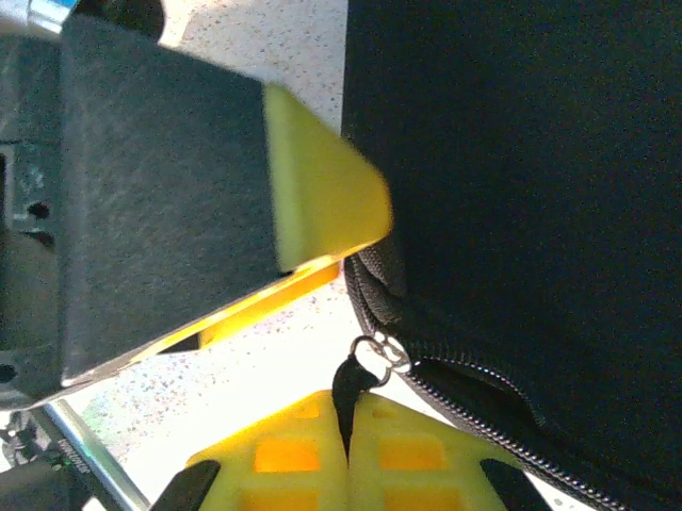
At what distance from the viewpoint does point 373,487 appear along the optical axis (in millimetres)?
57

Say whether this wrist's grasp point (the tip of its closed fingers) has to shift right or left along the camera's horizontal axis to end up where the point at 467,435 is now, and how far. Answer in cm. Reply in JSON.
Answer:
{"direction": "right", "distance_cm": 1.9}

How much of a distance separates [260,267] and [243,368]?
0.226 metres

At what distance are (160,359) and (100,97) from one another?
28.7cm

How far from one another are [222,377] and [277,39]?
0.228 metres

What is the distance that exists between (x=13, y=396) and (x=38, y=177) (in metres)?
0.035

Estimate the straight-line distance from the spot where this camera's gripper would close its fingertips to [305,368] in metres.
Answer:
0.164

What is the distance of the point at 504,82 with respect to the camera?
0.176 metres

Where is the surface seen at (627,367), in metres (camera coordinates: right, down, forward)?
(0.107, 0.041, 0.155)

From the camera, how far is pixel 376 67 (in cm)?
20.7

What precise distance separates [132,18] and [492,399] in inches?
6.34

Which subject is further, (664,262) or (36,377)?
(664,262)

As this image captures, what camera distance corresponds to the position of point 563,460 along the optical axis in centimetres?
10.5

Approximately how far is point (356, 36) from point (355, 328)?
15.7 centimetres

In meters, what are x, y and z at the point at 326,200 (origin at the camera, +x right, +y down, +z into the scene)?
(-0.003, -0.011, 0.077)

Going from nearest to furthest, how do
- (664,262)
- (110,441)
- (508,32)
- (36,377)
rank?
(36,377) → (664,262) → (508,32) → (110,441)

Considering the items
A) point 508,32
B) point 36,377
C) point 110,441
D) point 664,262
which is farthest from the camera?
point 110,441

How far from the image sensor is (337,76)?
24.9cm

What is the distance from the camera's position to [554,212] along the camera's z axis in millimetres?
169

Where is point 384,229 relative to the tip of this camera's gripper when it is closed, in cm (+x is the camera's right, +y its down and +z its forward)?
(0.8, -4.1, 0.0)

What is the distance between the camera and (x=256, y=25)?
0.923 ft

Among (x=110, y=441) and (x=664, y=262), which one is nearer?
(x=664, y=262)

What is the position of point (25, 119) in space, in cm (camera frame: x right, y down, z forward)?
(-5.4, -2.4, 7.0)

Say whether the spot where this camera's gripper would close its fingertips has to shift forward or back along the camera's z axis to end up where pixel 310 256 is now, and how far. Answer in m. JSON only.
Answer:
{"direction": "back", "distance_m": 0.023}

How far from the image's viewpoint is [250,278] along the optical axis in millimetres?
67

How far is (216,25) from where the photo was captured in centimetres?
29.9

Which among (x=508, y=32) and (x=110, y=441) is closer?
(x=508, y=32)
